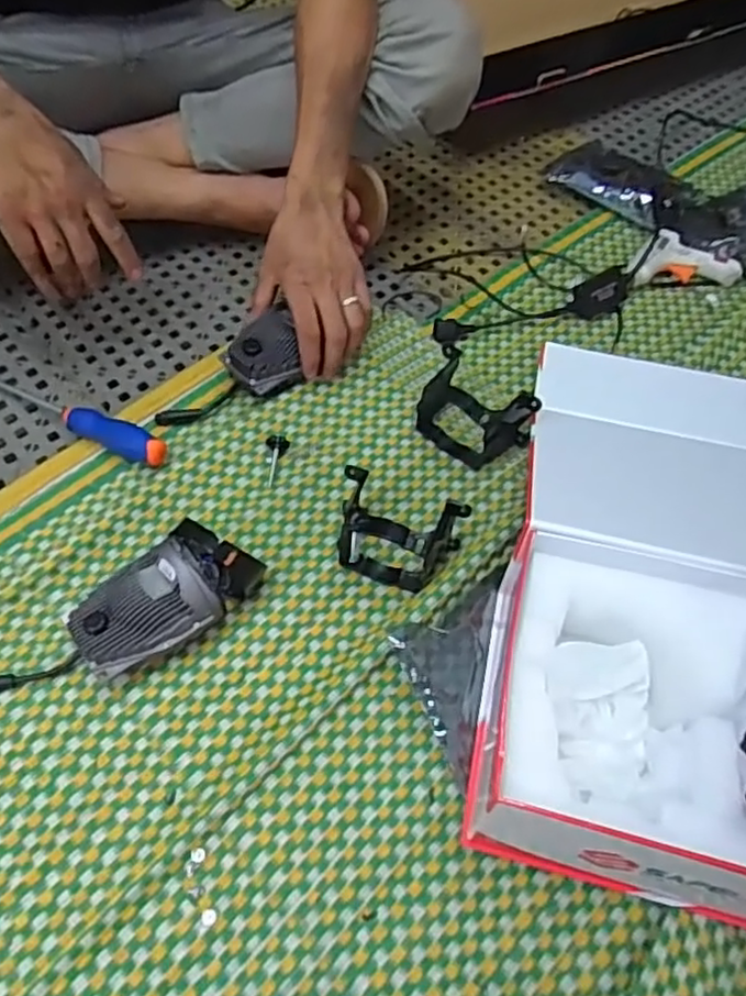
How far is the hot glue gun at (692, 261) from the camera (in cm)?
87.3
